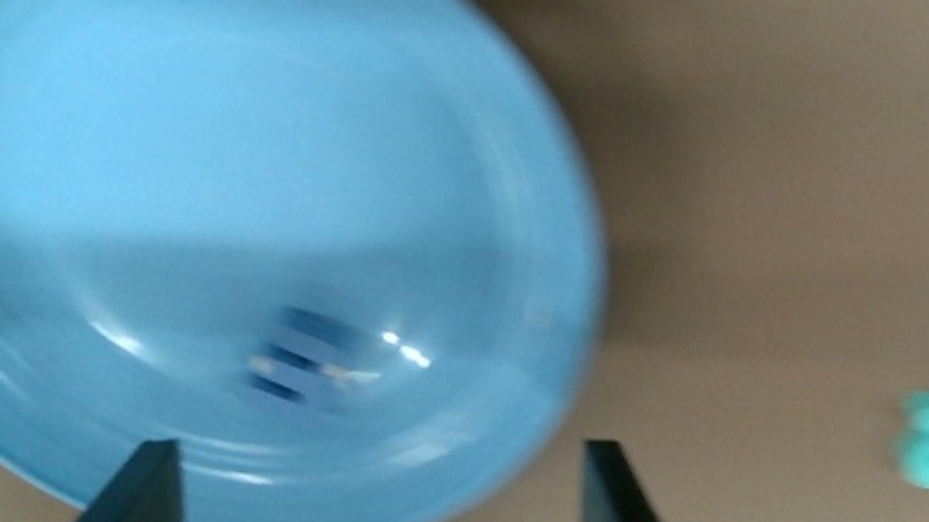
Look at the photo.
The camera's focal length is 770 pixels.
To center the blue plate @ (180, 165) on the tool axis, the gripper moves 5.6 cm to the left and 6.1 cm up.
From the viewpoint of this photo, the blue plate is 20.4 cm away.
